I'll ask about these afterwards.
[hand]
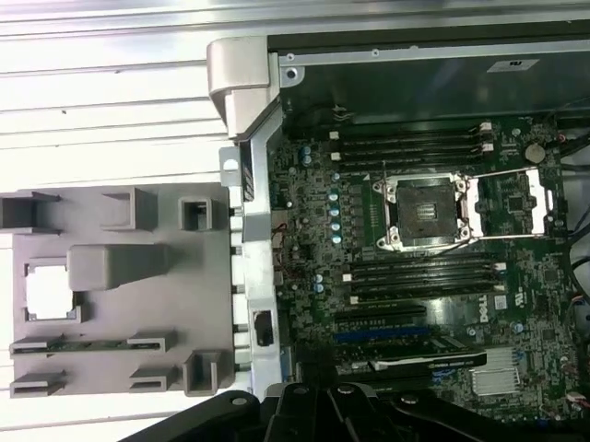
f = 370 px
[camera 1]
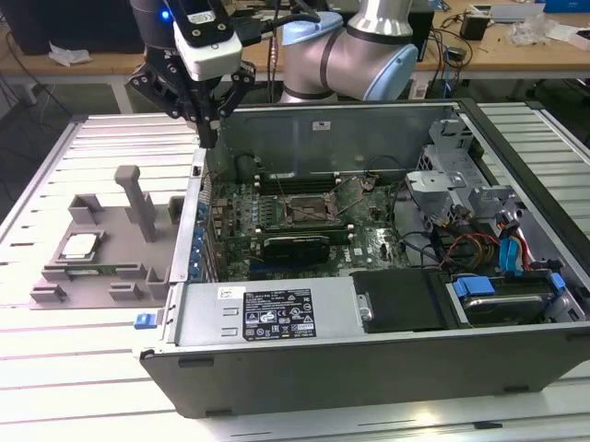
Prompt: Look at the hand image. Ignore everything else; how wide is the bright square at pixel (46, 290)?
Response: 1.7 inches

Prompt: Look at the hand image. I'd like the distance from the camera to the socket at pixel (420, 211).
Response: 14.1 inches

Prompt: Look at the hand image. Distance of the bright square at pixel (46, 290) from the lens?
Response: 13.7 inches

